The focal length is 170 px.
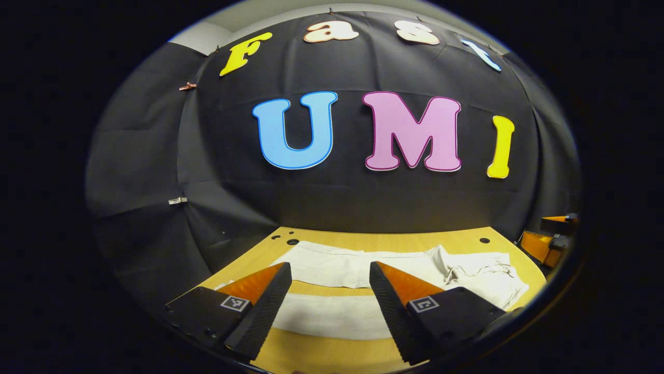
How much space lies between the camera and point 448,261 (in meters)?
0.393

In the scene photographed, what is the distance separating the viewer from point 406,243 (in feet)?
1.857

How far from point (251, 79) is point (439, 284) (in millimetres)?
993

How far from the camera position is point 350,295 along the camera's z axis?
0.334 metres

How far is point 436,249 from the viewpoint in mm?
441

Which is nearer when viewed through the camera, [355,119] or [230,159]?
[355,119]

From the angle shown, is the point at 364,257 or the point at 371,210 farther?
the point at 371,210

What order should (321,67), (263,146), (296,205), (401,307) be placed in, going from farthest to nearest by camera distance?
1. (296,205)
2. (263,146)
3. (321,67)
4. (401,307)

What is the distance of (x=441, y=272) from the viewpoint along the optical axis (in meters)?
0.356

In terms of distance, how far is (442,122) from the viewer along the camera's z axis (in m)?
0.407

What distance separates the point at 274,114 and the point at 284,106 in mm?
47

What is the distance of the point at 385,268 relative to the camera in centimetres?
12.9

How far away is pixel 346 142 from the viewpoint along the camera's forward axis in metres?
0.498

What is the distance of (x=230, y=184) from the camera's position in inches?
26.04

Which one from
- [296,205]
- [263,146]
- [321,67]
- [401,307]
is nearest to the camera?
[401,307]

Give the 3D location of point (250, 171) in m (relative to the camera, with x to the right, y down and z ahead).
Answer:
(-0.333, -0.088, 0.614)

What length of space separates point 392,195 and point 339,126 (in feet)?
1.054

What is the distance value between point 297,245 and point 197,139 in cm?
72.8

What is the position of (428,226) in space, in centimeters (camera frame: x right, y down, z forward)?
(39.2, 16.6, 57.7)

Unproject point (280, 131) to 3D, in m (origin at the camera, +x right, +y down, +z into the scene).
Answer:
(-0.174, -0.228, 0.514)

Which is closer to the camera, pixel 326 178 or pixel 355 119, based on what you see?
pixel 355 119

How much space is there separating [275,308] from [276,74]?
687 mm

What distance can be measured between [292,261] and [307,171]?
35.5 centimetres
